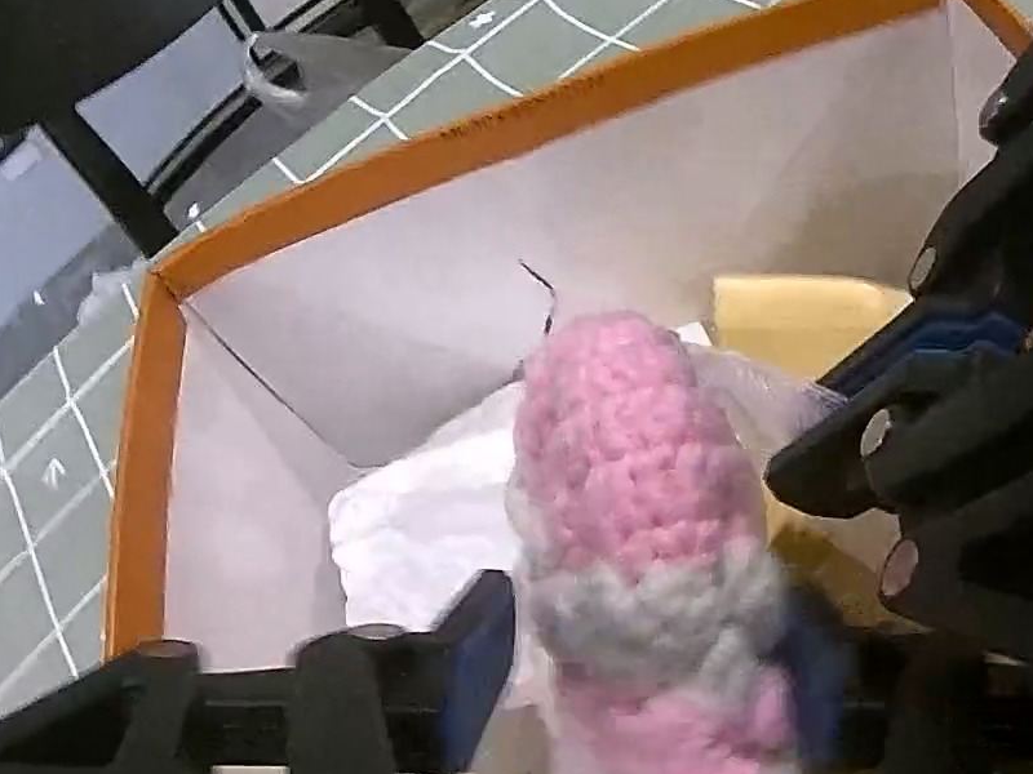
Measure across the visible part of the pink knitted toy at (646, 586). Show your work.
True size ≈ 3.4 cm
Endpoints: (518, 596), (783, 576)
Size in the image = √((783 - 518)² + (596 - 576)²) = 266 px
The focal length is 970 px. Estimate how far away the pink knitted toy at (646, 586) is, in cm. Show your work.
Depth = focal length × true size / size in the image = 970 × 3.4 / 266 = 12.4 cm
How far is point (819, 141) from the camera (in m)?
0.239
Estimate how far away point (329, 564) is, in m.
0.258
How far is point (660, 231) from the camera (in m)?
0.253
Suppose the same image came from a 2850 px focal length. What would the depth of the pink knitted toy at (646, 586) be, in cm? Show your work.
Depth = focal length × true size / size in the image = 2850 × 3.4 / 266 = 36.4 cm
